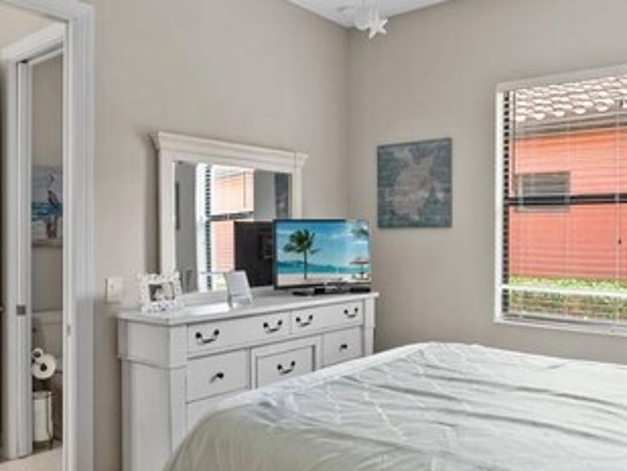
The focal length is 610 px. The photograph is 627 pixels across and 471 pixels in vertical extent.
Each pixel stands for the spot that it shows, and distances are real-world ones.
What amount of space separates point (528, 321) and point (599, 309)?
418 mm

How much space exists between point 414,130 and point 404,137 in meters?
0.09

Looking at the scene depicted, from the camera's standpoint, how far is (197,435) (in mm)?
1845

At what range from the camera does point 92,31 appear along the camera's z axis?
2.97 metres

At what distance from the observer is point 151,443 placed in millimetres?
2897

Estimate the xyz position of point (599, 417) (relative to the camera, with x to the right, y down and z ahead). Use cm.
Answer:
(88, 55, 180)

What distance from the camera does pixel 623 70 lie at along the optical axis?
3177 mm

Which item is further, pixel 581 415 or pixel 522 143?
pixel 522 143

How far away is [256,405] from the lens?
189cm

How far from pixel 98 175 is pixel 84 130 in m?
0.22

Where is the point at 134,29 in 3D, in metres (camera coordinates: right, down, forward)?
(-0.89, -1.04, 3.16)

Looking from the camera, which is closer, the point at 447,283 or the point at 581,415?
the point at 581,415

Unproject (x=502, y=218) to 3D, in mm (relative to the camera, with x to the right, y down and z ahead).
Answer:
(1195, -109, 3752)

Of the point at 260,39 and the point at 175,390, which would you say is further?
the point at 260,39

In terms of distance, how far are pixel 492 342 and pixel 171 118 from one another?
2294mm

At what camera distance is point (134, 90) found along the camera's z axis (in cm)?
316

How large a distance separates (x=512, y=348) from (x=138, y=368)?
2142 mm

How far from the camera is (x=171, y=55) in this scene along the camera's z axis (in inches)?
131

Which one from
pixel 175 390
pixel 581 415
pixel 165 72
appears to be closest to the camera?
pixel 581 415

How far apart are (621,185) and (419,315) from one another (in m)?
1.51

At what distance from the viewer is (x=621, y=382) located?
7.05 ft

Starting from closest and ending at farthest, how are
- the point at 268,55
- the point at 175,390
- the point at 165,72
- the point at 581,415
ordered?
the point at 581,415 → the point at 175,390 → the point at 165,72 → the point at 268,55

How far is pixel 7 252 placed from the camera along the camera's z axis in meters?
3.60
